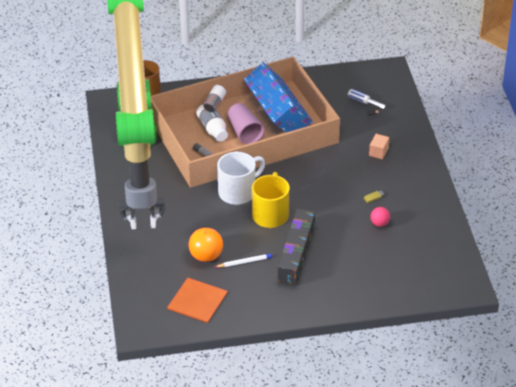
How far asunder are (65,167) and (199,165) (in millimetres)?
1200

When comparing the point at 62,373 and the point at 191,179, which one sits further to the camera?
the point at 62,373

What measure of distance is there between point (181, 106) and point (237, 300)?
63.5cm

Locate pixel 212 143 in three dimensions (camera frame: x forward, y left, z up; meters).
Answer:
(3.493, 0.108, 0.120)

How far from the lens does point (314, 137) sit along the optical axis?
3449 mm

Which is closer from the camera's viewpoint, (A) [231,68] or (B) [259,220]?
(B) [259,220]

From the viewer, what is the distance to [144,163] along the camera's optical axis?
10.042 ft

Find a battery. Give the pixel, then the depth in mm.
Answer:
(214, 98), 3488 mm

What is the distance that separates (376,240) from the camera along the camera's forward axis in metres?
3.254

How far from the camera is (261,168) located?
132.97 inches

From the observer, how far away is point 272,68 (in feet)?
11.839

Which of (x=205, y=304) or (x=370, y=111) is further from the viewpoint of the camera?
(x=370, y=111)

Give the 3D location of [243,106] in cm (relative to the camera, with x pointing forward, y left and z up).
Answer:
(350.3, 3.6, 20.6)

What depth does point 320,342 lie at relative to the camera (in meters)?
3.945

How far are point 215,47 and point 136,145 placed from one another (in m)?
1.916

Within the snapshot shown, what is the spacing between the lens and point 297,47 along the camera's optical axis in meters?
4.883

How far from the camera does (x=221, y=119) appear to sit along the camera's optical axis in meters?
3.492

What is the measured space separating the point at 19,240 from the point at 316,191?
1201mm
